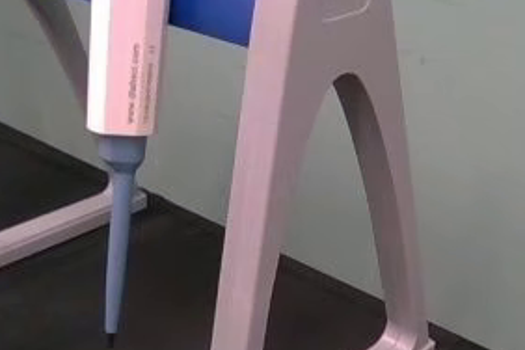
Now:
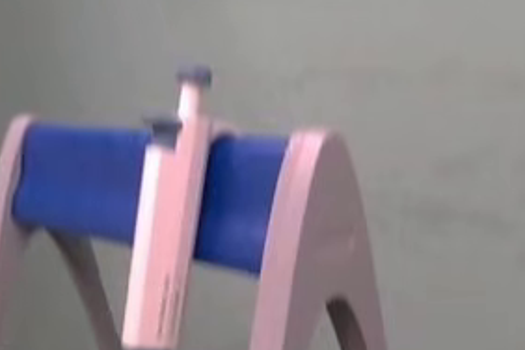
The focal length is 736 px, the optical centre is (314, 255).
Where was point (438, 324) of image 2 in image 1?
[466, 93]
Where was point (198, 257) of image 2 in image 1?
[173, 21]
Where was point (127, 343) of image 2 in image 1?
[93, 128]
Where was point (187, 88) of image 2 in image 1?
out of view
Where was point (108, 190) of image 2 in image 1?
out of view
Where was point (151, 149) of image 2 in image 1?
out of view
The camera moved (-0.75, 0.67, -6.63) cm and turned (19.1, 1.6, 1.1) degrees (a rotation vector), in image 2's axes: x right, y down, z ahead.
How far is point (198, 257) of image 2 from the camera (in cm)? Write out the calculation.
Match in image 1: (173, 21)
Lens distortion: small
Without the rotation = (173, 21) rotated by (-19.1, -1.6, -1.1) degrees = (156, 276)
Disparity in x = 156 − 198 = -42 px
Pixels from centre = 156 − 314 = -158 px
Depth = (focal length × move right − pixels from centre × move ahead) / disparity = (736 × (-0.75) − (-158) × (-6.63)) / (-42) = (-552 − 1047.54) / (-42) = -1599.54 / (-42) = 38.1 cm
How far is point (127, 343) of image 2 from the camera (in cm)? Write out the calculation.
Match in image 1: (93, 128)
Lens distortion: small
Without the rotation = (93, 128) rotated by (-19.1, -1.6, -1.1) degrees = (70, 380)
Disparity in x = 70 − 127 = -57 px
Pixels from centre = 70 − 314 = -244 px
Depth = (focal length × move right − pixels from centre × move ahead) / disparity = (736 × (-0.75) − (-244) × (-6.63)) / (-57) = (-552 − 1617.72) / (-57) = -2169.72 / (-57) = 38.1 cm
